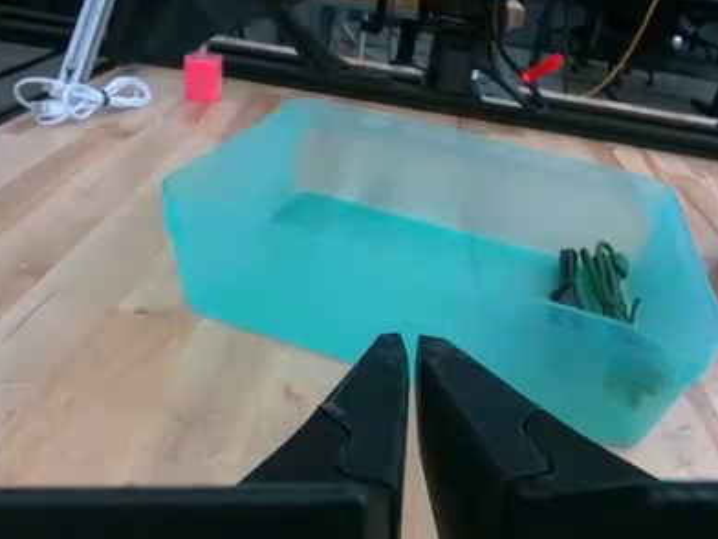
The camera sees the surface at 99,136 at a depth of 48 cm.
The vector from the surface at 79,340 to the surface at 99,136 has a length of 26 cm.
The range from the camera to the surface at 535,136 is 63 cm.
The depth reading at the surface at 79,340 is 28 cm.
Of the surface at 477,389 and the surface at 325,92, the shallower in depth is the surface at 477,389.
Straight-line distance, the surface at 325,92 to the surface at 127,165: 28 cm.
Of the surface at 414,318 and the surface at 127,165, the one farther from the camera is the surface at 127,165.
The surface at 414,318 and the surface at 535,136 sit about 43 cm from each other.
